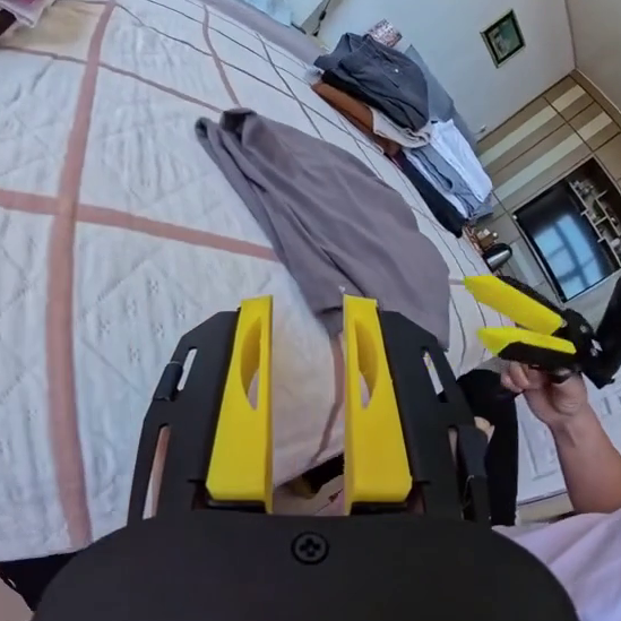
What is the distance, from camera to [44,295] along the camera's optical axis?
11.3cm

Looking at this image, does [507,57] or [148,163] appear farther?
[507,57]

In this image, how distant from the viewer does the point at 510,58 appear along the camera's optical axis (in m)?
2.369

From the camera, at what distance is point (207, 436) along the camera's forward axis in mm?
72

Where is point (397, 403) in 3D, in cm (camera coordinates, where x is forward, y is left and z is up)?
(8.1, -2.3, -2.5)

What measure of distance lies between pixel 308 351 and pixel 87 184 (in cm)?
17.9

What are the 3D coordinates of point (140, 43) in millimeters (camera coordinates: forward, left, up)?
(267, 203, 325)

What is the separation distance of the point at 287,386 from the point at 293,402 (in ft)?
0.036

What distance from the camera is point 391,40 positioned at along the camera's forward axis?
1825mm

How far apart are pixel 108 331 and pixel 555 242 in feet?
14.852

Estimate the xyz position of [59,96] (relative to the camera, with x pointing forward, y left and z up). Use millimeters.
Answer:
(154, 183, 157)

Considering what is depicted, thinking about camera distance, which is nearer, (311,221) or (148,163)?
(148,163)

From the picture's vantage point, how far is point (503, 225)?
3555 millimetres

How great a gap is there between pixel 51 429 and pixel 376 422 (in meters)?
0.132

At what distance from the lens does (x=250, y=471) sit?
0.215 ft

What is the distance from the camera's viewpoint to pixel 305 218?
270 millimetres

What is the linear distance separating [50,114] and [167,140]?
9.5cm

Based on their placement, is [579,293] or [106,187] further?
[579,293]

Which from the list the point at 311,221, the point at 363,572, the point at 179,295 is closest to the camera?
the point at 363,572

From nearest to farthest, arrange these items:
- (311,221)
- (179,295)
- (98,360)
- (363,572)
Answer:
(363,572)
(98,360)
(179,295)
(311,221)

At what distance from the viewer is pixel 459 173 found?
0.806 meters

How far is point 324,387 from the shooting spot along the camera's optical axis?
0.730ft

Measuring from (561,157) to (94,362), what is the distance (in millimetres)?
4758
